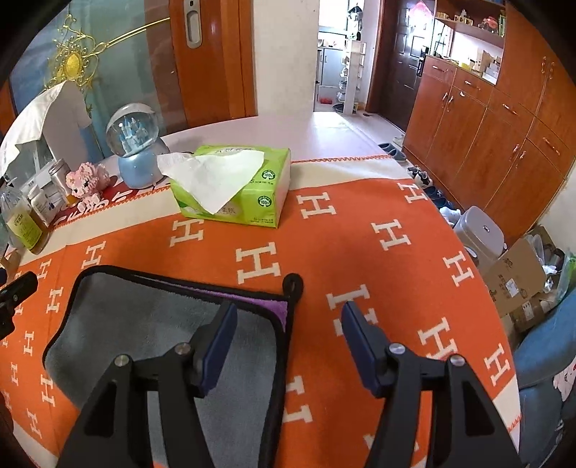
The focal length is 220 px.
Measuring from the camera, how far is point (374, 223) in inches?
10.91

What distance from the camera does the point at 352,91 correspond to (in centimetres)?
216.9

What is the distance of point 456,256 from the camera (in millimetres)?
247

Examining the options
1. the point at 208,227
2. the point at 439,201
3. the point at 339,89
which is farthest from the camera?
the point at 339,89

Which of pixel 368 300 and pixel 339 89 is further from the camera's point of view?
pixel 339 89

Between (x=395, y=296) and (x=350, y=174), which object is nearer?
(x=395, y=296)

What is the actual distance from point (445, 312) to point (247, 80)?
606 mm

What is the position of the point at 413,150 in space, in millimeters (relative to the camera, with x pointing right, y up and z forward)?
(1145, 892, 1655)

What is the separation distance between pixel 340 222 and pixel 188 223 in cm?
20.2

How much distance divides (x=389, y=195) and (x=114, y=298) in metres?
0.406

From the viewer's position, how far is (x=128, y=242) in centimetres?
25.5

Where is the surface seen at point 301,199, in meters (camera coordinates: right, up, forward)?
(0.018, 0.067, 0.301)

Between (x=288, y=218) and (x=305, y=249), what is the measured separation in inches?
2.03

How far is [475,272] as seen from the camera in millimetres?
231

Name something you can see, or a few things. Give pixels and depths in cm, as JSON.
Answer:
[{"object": "green tissue pack", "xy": [230, 184], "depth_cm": 22.1}]

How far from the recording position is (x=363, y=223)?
0.277 meters

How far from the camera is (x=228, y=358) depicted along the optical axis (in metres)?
0.169

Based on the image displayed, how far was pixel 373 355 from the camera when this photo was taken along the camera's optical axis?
74mm
